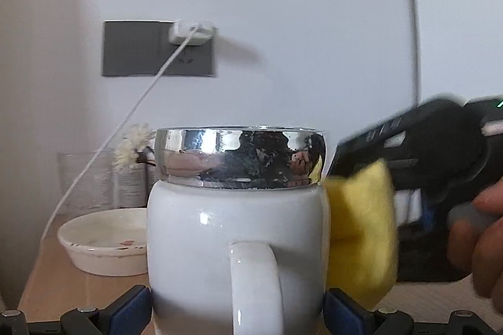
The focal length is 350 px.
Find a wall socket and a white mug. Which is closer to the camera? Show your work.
Wall socket: at (137, 48), depth ≈ 69.1 cm
White mug: at (219, 264), depth ≈ 10.9 cm
Depths: 10.9 < 69.1
Closer: white mug
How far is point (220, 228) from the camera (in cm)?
10.8
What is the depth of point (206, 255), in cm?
11.0
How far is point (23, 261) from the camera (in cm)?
70.3
